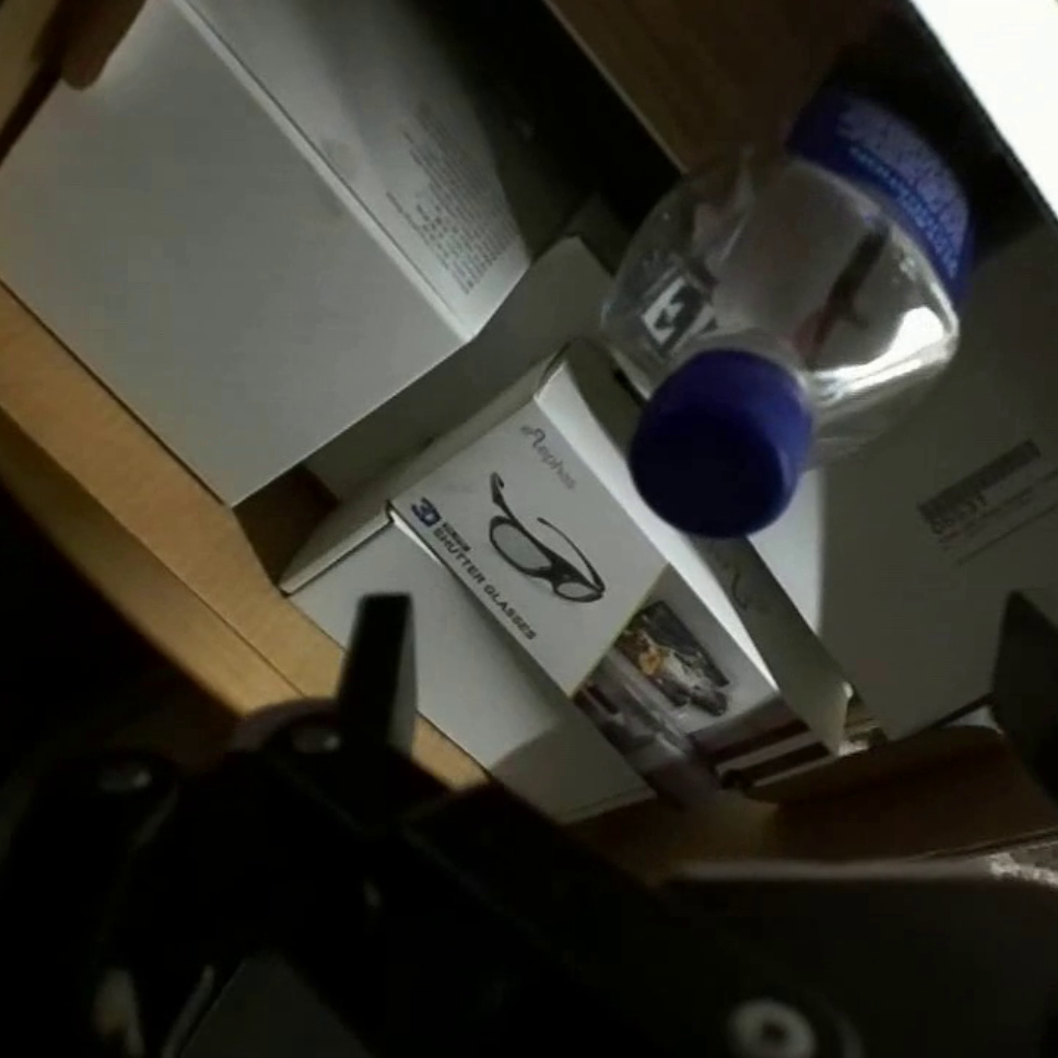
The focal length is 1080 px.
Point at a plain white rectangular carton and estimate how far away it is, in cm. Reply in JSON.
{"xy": [265, 215], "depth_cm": 34.1}
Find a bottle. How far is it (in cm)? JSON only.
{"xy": [781, 328], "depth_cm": 20.5}
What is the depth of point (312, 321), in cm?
35.9
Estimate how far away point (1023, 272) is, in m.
0.323
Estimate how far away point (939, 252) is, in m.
0.214
